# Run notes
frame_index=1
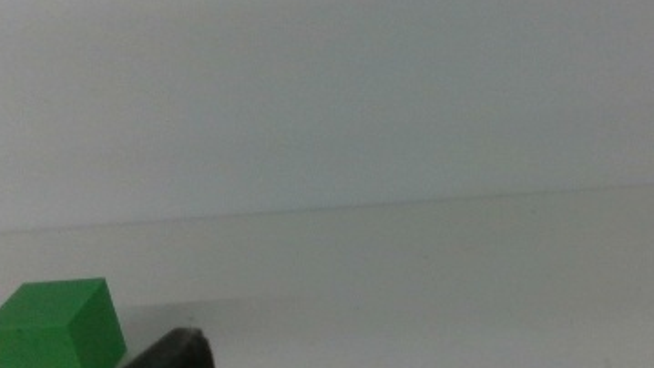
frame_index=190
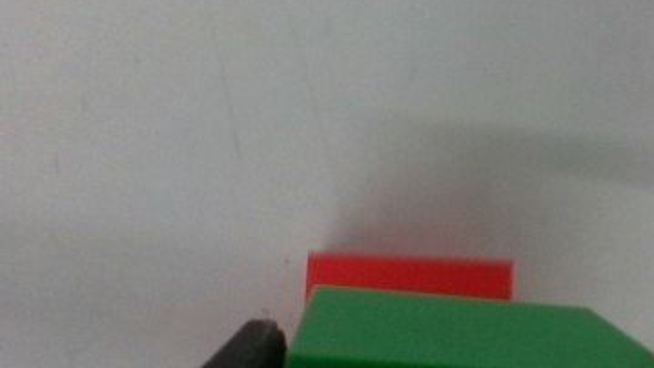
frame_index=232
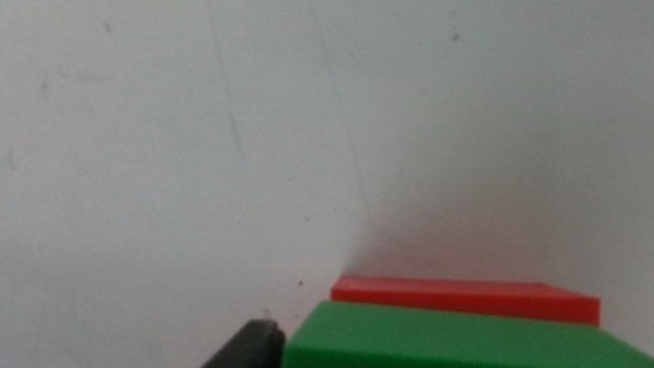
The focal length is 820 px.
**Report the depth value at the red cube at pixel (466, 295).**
The depth is 19.0 centimeters.

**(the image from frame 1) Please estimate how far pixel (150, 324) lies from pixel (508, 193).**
Roughly 28.7 centimeters in a straight line.

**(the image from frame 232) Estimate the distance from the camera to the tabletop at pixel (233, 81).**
I'd say 20.1 centimeters.

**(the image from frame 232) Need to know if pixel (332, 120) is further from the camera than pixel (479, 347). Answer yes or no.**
yes

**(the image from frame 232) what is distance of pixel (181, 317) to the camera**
Around 20.0 centimeters.

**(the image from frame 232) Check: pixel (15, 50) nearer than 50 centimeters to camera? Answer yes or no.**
yes

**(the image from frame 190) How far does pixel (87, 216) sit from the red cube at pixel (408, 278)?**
I'd say 9.3 centimeters.

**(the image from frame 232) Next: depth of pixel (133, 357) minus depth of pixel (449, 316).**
It's 2.7 centimeters farther away.

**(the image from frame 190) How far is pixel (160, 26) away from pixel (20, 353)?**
Just about 10.1 centimeters.

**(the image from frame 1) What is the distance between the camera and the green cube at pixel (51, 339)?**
47.0 centimeters, roughly.

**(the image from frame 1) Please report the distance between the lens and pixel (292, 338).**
It's roughly 49.5 centimeters from the lens.

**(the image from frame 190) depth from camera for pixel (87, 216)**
I'd estimate 24.6 centimeters.

